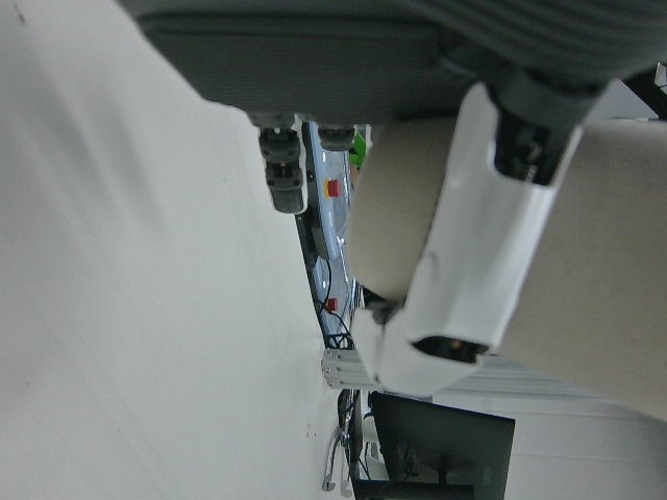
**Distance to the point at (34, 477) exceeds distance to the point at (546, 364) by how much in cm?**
14.0 centimeters.

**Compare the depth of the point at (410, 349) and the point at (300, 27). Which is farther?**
Looks like the point at (410, 349).

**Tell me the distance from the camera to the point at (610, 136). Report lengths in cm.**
That's 9.7 centimeters.

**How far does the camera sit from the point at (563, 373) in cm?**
10.2 centimeters.

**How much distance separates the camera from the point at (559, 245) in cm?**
9.2 centimeters or so.

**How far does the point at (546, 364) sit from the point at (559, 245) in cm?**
Best guess: 2.7 centimeters.

